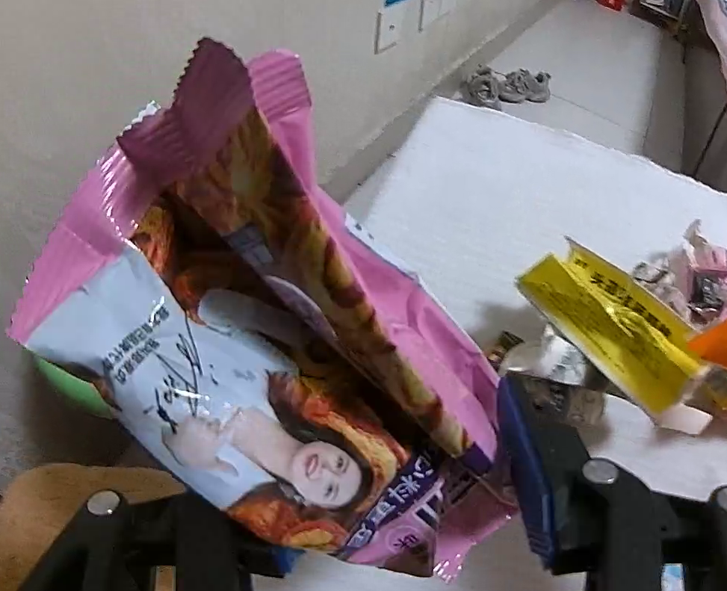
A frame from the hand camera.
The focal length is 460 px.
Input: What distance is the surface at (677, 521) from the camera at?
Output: about 2.3 inches
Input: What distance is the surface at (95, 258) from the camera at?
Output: about 2.8 inches
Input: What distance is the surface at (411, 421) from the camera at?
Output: about 3.5 inches
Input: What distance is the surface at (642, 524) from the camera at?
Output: about 2.3 inches
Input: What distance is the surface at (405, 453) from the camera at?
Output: about 3.4 inches
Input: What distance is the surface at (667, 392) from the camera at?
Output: about 7.3 inches
